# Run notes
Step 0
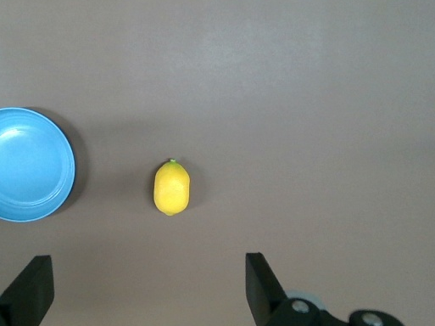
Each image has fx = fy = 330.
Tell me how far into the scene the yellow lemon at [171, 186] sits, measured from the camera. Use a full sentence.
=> The yellow lemon at [171, 186] sits 519 millimetres from the camera.
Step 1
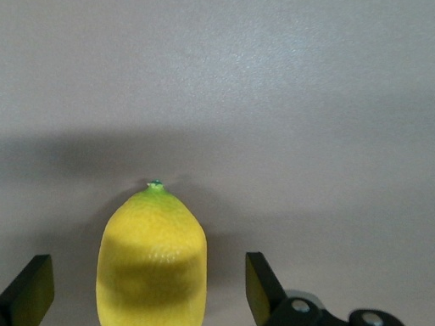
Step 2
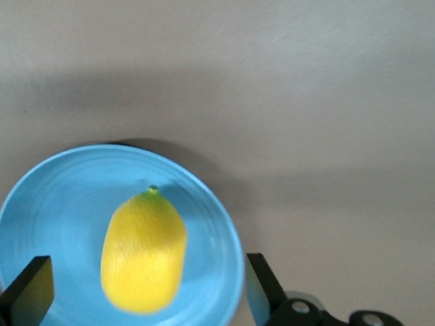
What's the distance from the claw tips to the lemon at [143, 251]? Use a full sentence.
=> Distance from the claw tips to the lemon at [143, 251] is estimated at 48 millimetres.
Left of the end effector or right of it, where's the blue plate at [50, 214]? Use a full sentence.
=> In this image, the blue plate at [50, 214] sits on the gripper's left.
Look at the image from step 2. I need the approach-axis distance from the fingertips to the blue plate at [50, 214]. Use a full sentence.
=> Only counting the approach direction, the blue plate at [50, 214] is forward of the fingertip plane by 105 millimetres.
